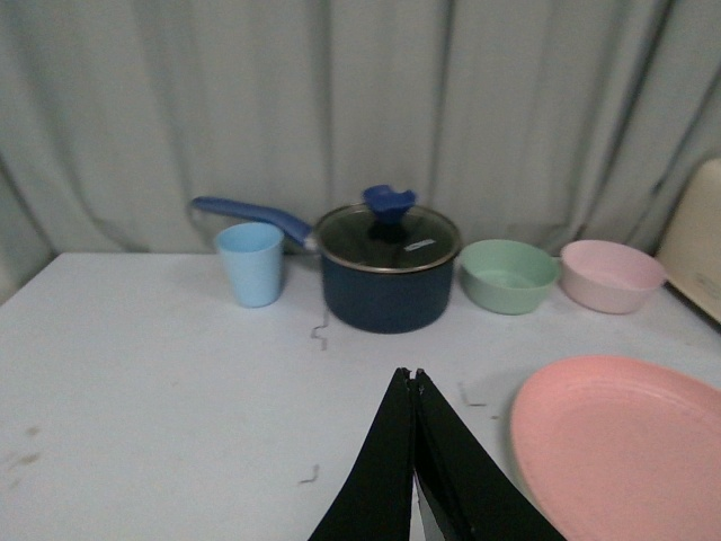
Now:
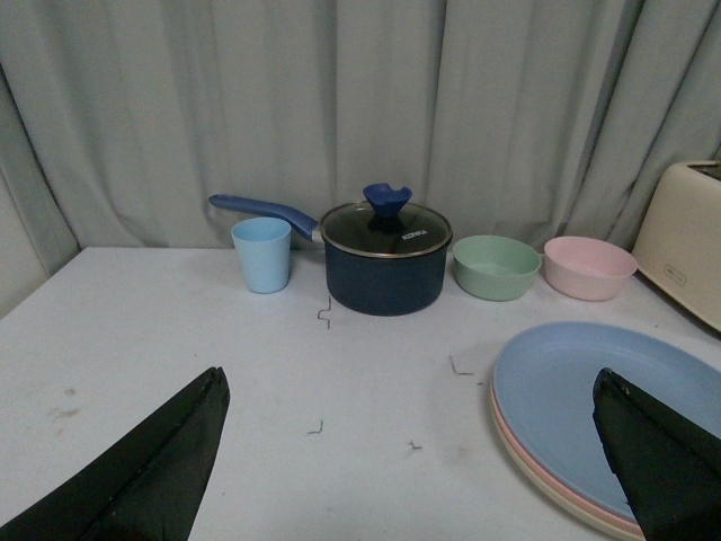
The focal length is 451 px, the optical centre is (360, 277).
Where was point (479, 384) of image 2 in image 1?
[493, 418]
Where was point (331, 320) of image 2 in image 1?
[328, 339]
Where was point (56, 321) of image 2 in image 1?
[22, 343]
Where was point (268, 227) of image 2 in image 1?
[258, 234]
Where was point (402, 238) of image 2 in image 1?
[406, 249]
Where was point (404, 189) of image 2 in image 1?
[408, 193]
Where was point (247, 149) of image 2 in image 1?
[232, 147]
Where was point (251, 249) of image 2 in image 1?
[239, 260]
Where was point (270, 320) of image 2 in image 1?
[260, 340]
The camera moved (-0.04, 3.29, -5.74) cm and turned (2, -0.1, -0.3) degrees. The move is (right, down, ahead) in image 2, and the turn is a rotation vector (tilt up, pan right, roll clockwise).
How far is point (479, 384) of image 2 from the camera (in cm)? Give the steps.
Same point in image 1: (493, 418)
Lens distortion: small
Without the rotation = (493, 418) rotated by (-2, 0.1, 0.3) degrees = (495, 436)
Disparity in y = 436 − 384 = 52 px
Pixels from centre = 436 − 277 = 159 px
Depth = (focal length × move down − pixels from centre × move ahead) ÷ disparity = (451 × 3.29 − 159 × (-5.74)) ÷ 52 = (1483.79 − (-912.66)) ÷ 52 = 2396.45 ÷ 52 = 46.1 cm
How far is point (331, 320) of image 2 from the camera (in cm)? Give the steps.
Same point in image 1: (328, 339)
Lens distortion: small
Without the rotation = (328, 339) rotated by (-2, 0.1, 0.3) degrees = (328, 355)
Disparity in y = 355 − 320 = 35 px
Pixels from centre = 355 − 277 = 78 px
Depth = (focal length × move down − pixels from centre × move ahead) ÷ disparity = (451 × 3.29 − 78 × (-5.74)) ÷ 35 = (1483.79 − (-447.72)) ÷ 35 = 1931.51 ÷ 35 = 55.2 cm
